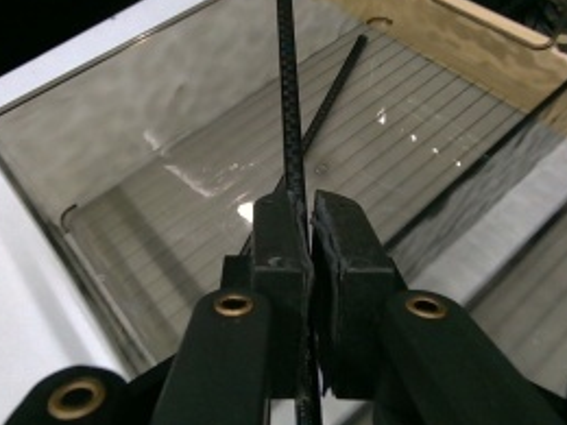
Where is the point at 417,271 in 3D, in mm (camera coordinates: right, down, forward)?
(62, 27, 227)

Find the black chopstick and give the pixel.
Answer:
[286, 75]

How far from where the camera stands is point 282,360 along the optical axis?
0.076m

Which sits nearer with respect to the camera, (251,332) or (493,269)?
(251,332)

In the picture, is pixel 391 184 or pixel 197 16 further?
pixel 391 184

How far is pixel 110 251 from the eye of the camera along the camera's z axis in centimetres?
24.4

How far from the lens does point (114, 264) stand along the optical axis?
240 mm

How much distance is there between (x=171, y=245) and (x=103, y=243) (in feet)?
0.123

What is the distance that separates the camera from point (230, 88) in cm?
28.1

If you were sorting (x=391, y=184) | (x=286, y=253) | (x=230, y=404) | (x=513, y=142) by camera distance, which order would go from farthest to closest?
(x=391, y=184)
(x=513, y=142)
(x=286, y=253)
(x=230, y=404)

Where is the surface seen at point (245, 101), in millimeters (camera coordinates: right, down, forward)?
(-24, -70, 293)

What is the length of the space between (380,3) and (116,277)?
0.804 ft

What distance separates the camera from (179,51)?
0.788ft

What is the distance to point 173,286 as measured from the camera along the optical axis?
0.760 feet

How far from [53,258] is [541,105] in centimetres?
23.6

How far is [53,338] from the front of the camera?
221mm

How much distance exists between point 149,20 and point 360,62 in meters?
0.166

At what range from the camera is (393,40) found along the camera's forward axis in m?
0.317
